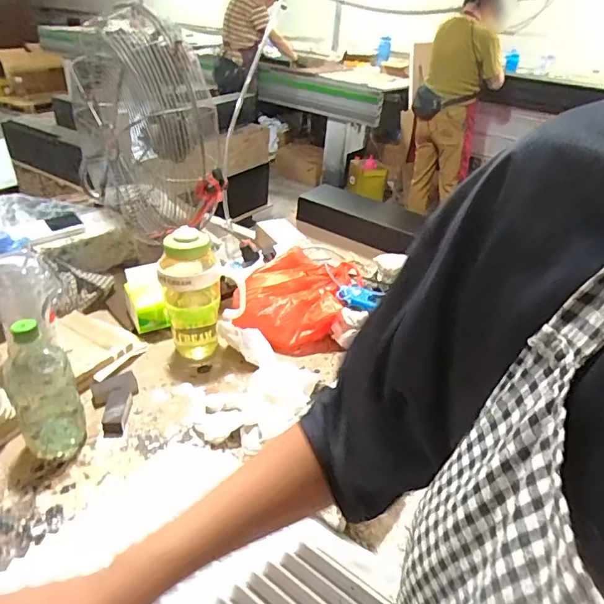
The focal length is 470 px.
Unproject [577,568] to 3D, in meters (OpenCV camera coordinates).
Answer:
(0.087, 0.084, 0.148)

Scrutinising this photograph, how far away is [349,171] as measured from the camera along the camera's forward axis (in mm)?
2684

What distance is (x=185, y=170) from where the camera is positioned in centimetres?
110.9

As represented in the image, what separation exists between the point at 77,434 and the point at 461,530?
0.586 meters

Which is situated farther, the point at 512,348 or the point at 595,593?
the point at 512,348

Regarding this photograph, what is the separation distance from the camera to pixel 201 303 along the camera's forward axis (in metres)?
0.807

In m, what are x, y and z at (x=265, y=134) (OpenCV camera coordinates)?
(-0.178, -0.821, 2.305)

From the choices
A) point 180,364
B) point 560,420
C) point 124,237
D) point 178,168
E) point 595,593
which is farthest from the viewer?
point 178,168

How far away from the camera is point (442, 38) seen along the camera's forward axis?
6.352ft

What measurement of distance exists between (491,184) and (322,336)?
2.029 feet

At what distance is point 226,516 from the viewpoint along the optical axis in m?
0.359

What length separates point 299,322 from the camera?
84.4 centimetres

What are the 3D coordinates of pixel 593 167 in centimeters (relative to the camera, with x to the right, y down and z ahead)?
(12.9, -6.0, 20.9)

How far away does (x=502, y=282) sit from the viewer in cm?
23.6

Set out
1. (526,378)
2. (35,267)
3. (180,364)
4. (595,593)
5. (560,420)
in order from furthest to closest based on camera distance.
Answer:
(180,364), (35,267), (526,378), (560,420), (595,593)

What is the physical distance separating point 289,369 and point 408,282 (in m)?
0.490

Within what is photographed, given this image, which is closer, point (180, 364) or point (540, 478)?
point (540, 478)

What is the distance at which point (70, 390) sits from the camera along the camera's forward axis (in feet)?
2.013

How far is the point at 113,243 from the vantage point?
979 mm

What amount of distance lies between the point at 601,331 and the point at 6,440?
0.733m

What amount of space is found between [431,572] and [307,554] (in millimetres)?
221

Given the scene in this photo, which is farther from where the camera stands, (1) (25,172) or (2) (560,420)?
(1) (25,172)

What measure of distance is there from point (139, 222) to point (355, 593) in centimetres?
86.9
